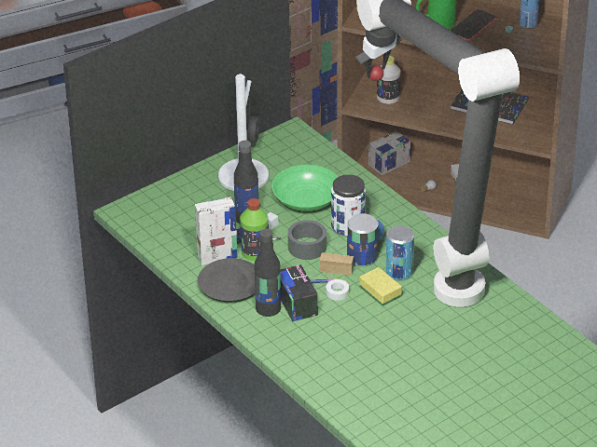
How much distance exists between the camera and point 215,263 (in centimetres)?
505.0

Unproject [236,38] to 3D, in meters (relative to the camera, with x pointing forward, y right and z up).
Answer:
(5.301, -0.157, 0.468)

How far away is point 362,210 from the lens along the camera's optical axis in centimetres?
510.9

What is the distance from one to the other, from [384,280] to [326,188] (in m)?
0.406

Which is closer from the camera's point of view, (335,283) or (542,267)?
(335,283)

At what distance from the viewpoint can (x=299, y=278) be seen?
4918 mm

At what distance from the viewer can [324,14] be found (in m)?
6.331

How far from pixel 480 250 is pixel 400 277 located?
0.234 metres

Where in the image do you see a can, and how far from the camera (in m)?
[362,238], 4.997 m

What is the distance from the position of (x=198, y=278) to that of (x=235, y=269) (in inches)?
3.87

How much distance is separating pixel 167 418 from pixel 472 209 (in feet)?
4.393

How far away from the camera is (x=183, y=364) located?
583.4 centimetres

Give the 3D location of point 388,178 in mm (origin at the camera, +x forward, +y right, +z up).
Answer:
(6490, 279, 140)

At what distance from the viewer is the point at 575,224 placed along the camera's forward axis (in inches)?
249.09

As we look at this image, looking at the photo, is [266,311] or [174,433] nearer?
[266,311]

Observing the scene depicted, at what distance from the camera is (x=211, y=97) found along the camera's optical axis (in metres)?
5.353

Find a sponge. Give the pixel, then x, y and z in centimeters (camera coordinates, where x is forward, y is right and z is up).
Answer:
[381,286], at (494.9, 19.5, -14.9)

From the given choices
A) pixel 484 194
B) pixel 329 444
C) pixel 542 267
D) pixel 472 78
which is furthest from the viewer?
pixel 542 267

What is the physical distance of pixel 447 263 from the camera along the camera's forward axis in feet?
15.965
